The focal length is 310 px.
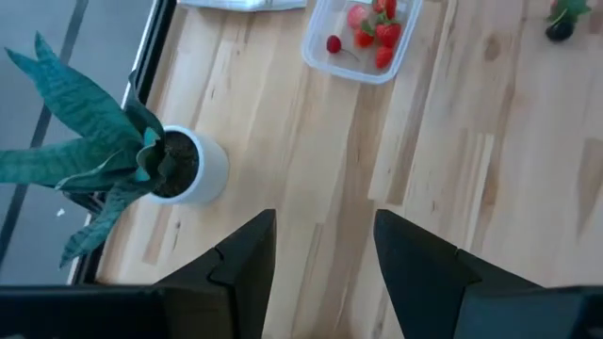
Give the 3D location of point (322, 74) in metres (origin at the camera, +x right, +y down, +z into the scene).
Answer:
(0.026, -0.136, 0.428)

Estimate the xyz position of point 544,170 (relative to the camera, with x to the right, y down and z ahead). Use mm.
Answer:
(287, -1, 360)

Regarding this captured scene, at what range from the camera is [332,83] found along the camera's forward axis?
0.424 metres

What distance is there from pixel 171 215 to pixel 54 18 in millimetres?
1905

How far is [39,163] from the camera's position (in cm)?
28.3

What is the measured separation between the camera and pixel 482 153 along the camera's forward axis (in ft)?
1.232

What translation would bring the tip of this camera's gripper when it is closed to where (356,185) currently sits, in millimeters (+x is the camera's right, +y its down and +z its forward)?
(59, -1, 291)

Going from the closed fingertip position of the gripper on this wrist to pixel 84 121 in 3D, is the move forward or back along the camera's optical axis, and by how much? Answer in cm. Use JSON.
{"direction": "forward", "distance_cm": 19.0}

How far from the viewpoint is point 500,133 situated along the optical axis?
374 mm

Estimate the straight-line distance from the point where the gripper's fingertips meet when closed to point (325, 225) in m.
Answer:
0.298

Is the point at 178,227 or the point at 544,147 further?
the point at 178,227

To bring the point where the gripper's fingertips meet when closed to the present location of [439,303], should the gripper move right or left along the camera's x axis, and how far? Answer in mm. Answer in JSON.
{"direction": "right", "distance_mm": 20}

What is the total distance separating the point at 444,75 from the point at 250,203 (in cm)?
31.1

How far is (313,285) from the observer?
15.61 inches

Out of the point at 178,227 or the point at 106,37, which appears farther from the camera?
the point at 106,37

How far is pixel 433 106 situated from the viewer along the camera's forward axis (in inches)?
15.50

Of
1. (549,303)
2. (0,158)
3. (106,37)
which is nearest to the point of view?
(549,303)

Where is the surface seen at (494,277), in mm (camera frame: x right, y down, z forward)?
(38, 21, 61)

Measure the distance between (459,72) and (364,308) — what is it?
32.5cm

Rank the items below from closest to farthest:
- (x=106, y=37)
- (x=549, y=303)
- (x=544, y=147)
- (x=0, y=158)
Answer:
(x=549, y=303) → (x=0, y=158) → (x=544, y=147) → (x=106, y=37)

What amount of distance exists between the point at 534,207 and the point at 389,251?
36.3cm

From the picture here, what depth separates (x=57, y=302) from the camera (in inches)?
1.35

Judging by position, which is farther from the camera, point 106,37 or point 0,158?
point 106,37

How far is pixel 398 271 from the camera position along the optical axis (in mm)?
87

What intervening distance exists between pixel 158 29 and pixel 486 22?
474 mm

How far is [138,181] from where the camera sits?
318mm

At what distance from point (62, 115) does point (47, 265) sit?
5.532ft
